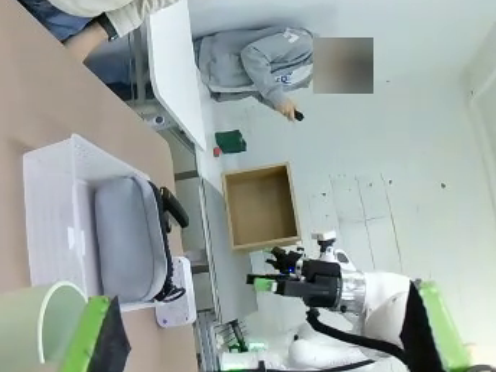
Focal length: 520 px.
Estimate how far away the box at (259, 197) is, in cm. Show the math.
Actual span ≈ 36.4 cm
Endpoints: (255, 169), (267, 248)
Span in pixels = √((267 - 255)² + (248 - 169)²) = 80 px
Depth = focal length · actual span / span in pixels = 520 · 36.4 / 80 = 236.6 cm
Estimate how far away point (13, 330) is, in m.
0.289
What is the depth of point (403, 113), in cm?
361.2
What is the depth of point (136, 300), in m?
0.711
